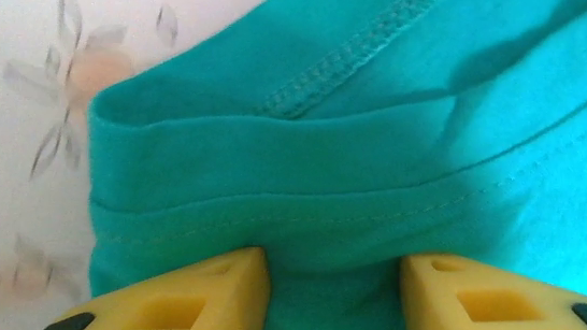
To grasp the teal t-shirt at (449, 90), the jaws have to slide right.
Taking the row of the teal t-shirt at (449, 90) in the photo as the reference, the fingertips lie below it.
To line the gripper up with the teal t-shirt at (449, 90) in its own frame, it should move 2.7 centimetres to the right and 3.4 centimetres up.
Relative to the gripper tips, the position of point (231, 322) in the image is lower.
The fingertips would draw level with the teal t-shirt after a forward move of 1.9 centimetres.
